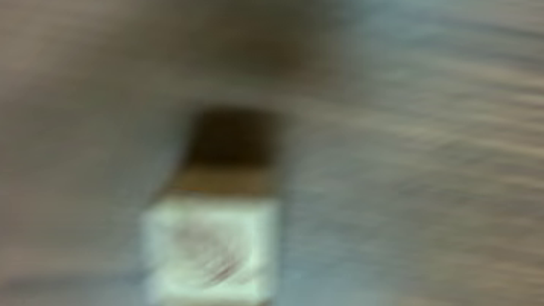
Let me check the distance from the surface at x=430, y=114 to the surface at x=137, y=181. Reply in plain English.

A string stretched from the surface at x=430, y=114 to the surface at x=137, y=181 would measure 9.2 centimetres.

What's the z-distance of the surface at x=228, y=209 from the camera? Reply in plain English.

In this image, the depth of the surface at x=228, y=209 is roughly 12.4 centimetres.

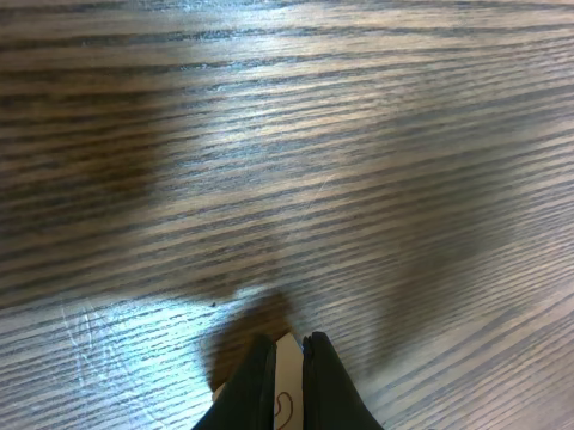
Let me check the distance from the surface at x=334, y=34 to the surface at x=172, y=290. Reply in plain English.

A string stretched from the surface at x=334, y=34 to the surface at x=172, y=290 would measure 7.3 centimetres.

What's the z-distance of the surface at x=334, y=34 from the camera? Reply in plain English.

In this image, the depth of the surface at x=334, y=34 is roughly 8.8 centimetres.

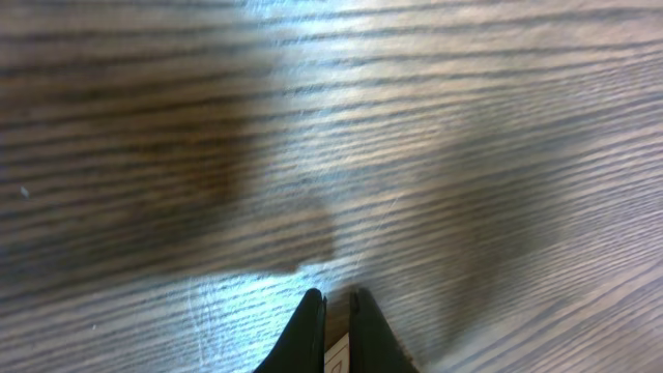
Let me check the distance from the surface at x=52, y=98 to the surface at x=266, y=182. Reply in plain English.

A string stretched from the surface at x=52, y=98 to the surface at x=266, y=182 would measure 5.0 centimetres.

What's the z-distance of the surface at x=586, y=93 from the camera? Reply in plain English.

In this image, the depth of the surface at x=586, y=93 is roughly 12.1 centimetres.

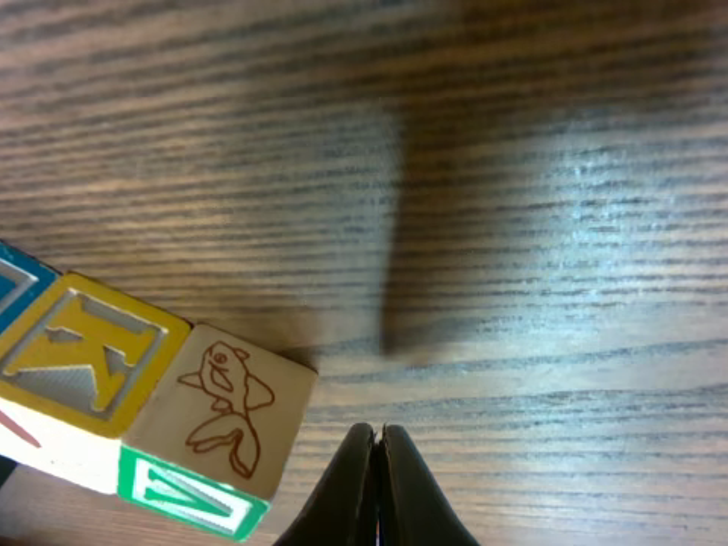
Let me check the distance from the surface at x=631, y=346 to the surface at x=305, y=207. Reply in plain English.

A string stretched from the surface at x=631, y=346 to the surface at x=305, y=207 would measure 6.2 centimetres.

What's the z-distance of the surface at x=294, y=345 from the camera? Reply in plain English.

In this image, the depth of the surface at x=294, y=345 is roughly 10.7 centimetres.

